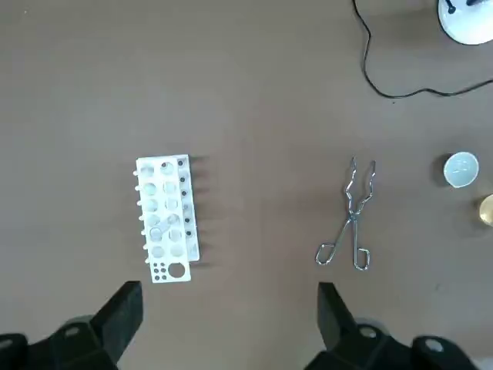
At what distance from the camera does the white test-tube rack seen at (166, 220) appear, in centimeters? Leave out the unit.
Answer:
51.8
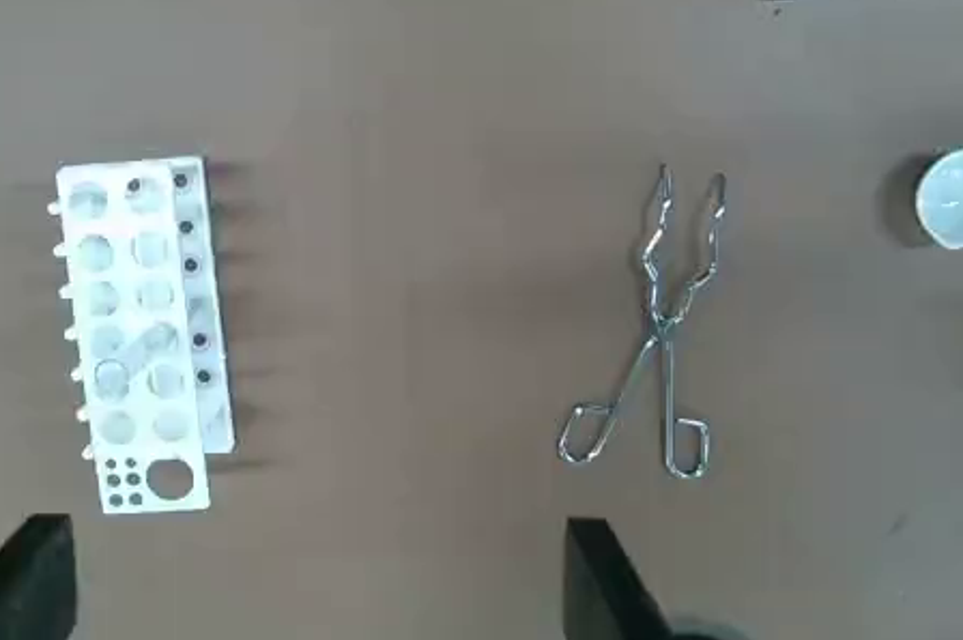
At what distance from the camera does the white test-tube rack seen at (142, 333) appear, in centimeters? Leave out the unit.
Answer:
51.6
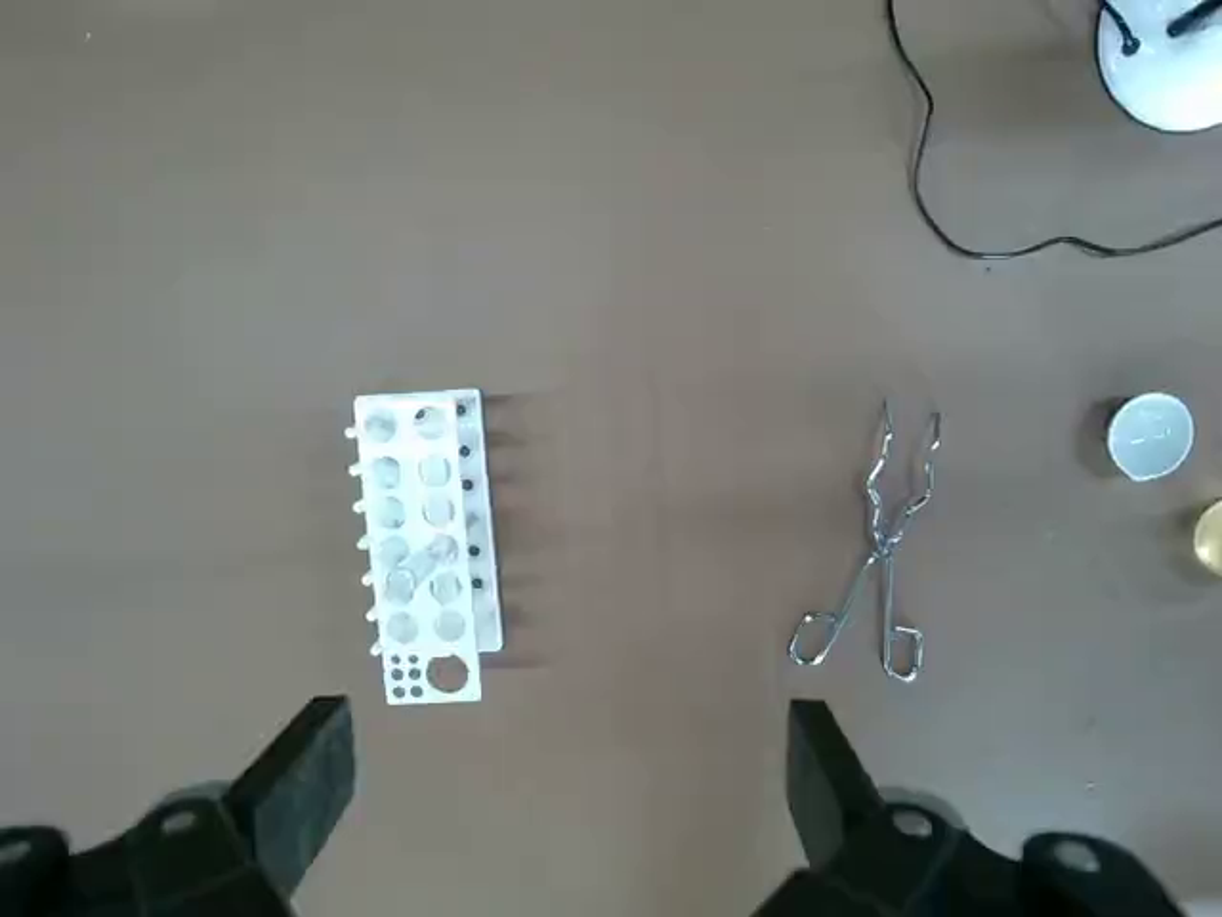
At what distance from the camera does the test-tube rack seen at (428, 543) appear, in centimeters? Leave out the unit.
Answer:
52.0
